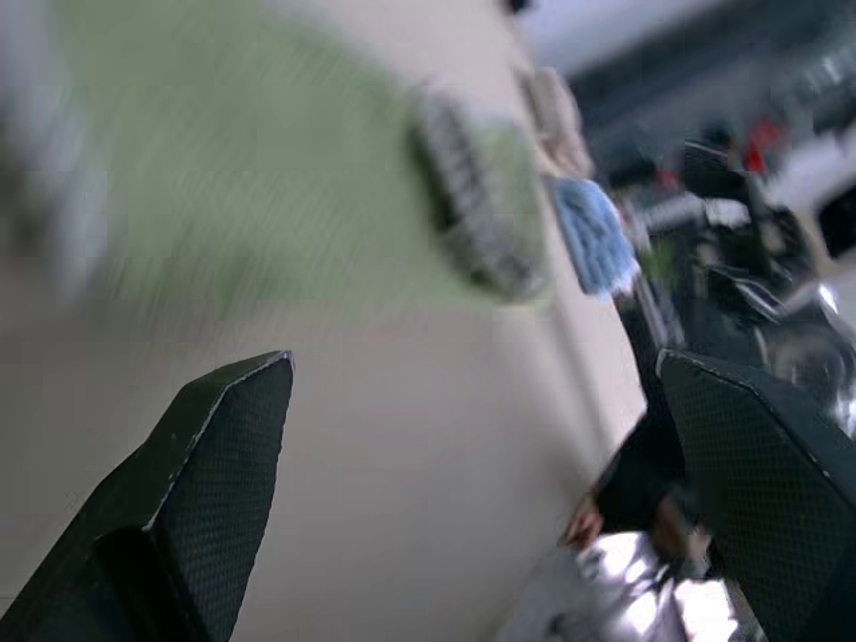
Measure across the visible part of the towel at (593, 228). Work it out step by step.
Real size ≈ 13.9 cm
Opposite edges: (577, 180), (615, 292)
Size in the image = sqrt((615 - 577)^2 + (292 - 180)^2) = 118 px
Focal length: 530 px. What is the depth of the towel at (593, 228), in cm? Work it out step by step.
Distance = focal length * real size / size in the image = 530 * 13.9 / 118 = 62.4 cm
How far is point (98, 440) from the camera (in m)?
0.079
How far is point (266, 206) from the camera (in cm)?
13.1
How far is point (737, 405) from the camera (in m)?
0.076
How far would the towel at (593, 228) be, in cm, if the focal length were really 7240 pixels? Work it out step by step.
Distance = focal length * real size / size in the image = 7240 * 13.9 / 118 = 852.8 cm
